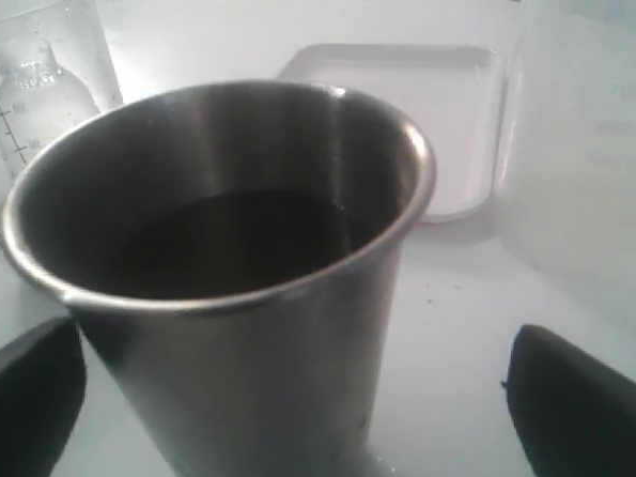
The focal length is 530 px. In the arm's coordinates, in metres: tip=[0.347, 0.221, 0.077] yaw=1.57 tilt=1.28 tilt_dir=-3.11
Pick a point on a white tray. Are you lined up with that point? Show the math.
White tray: pixel (447, 86)
Spot straight below the gripper: (309, 459)
Offset right in the image ~ 0.119 m
Offset up in the image ~ 0.341 m
Image right, in the arm's axes = (cos(yaw), sin(yaw)) = (cos(1.57), sin(1.57)) = (0.001, 1.000)
Image up, in the arm's axes = (-sin(yaw), cos(yaw)) = (-1.000, 0.001)
Move = offset right * image right + offset up * image up = 0.119 * (0.001, 1.000) + 0.341 * (-1.000, 0.001) = (-0.341, 0.119) m
Goal = tip + move = (0.347, 0.221) + (-0.341, 0.119) = (0.006, 0.340) m
Distance to move = sqrt((-0.341)**2 + 0.119**2) = 0.361 m
Lined up (within 0.02 m)? 0.361 >= 0.02, so no
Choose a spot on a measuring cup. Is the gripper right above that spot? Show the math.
Measuring cup: pixel (33, 74)
Spot straight below the gripper: (309, 459)
Offset right in the image ~ -0.102 m
Offset up in the image ~ 0.131 m
Image right, in the arm's axes = (cos(yaw), sin(yaw)) = (cos(1.57), sin(1.57)) = (0.001, 1.000)
Image up, in the arm's axes = (-sin(yaw), cos(yaw)) = (-1.000, 0.001)
Move = offset right * image right + offset up * image up = -0.102 * (0.001, 1.000) + 0.131 * (-1.000, 0.001) = (-0.131, -0.102) m
Goal = tip + move = (0.347, 0.221) + (-0.131, -0.102) = (0.216, 0.119) m
Distance to move = sqrt((-0.131)**2 + (-0.102)**2) = 0.166 m
Lined up (within 0.02 m)? 0.166 >= 0.02, so no
